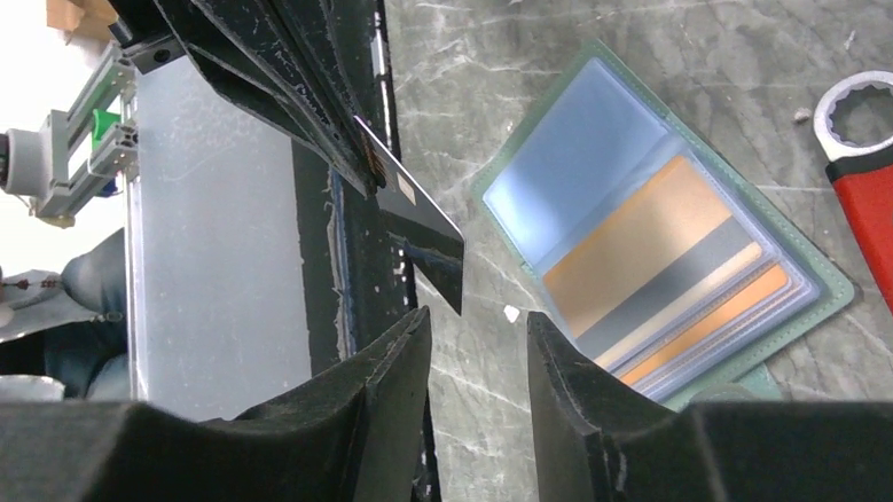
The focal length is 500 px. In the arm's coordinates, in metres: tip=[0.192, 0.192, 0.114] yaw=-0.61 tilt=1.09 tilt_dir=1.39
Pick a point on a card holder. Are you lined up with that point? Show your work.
Card holder: at (596, 183)
Where the gripper would land, going straight down: (605, 314)
Gap right in the picture ~ -0.007 m
Gap up in the picture ~ 0.059 m
Picture right, in the arm's axes = (cos(yaw), sin(yaw)) = (cos(-0.61), sin(-0.61)) = (0.820, -0.573)
Picture up, in the arm's axes = (-sin(yaw), cos(yaw)) = (0.573, 0.820)
Move = gap right * picture right + gap up * picture up = -0.007 * (0.820, -0.573) + 0.059 * (0.573, 0.820) = (0.028, 0.052) m
Goal = tip + move = (0.192, 0.192) + (0.028, 0.052) = (0.220, 0.244) m
Distance to move = sqrt(0.028**2 + 0.052**2) = 0.059 m
Lined up (within 0.02 m)? 0.059 >= 0.02, so no
